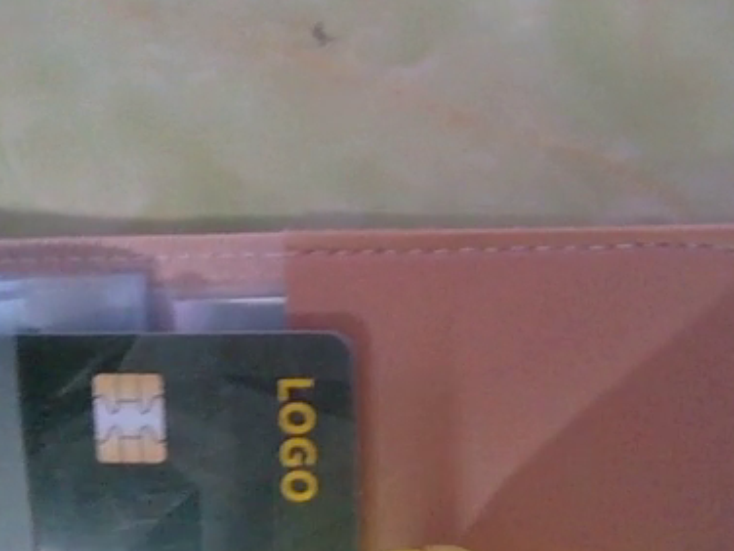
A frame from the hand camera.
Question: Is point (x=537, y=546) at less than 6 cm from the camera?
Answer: no

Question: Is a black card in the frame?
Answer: yes

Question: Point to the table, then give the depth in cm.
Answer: (x=366, y=16), 9 cm

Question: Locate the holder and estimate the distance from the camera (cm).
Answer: (x=561, y=385), 9 cm

